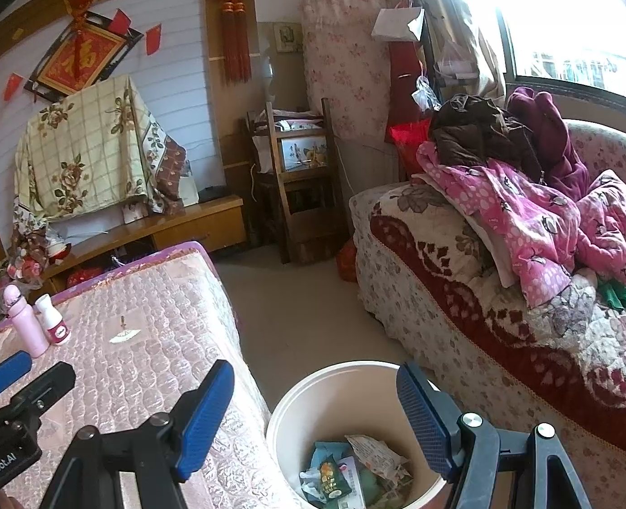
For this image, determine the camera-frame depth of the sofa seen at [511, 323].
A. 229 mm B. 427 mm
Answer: B.
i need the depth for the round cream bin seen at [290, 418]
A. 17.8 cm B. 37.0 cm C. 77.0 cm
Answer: B.
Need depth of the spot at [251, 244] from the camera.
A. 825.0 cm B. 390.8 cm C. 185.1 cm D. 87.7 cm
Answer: C.
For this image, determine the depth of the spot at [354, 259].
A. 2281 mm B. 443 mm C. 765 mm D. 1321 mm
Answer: D.
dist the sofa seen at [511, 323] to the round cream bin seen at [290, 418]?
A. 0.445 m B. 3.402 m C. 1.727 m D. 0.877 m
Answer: A.
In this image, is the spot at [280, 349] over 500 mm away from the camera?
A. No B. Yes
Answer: B.
